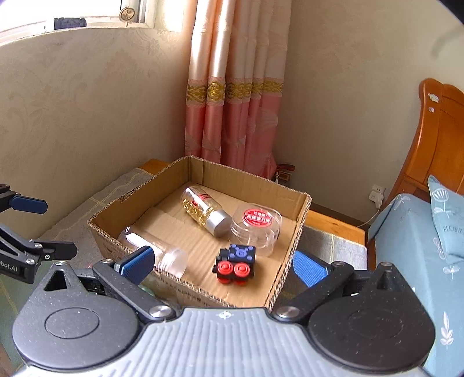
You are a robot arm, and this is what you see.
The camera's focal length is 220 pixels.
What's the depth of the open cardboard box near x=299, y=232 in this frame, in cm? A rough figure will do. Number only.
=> 28
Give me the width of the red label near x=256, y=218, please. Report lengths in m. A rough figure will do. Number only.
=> 0.04
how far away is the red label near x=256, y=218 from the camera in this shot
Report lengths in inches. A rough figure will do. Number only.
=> 13
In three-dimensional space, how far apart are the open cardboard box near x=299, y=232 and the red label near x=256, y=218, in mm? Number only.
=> 69
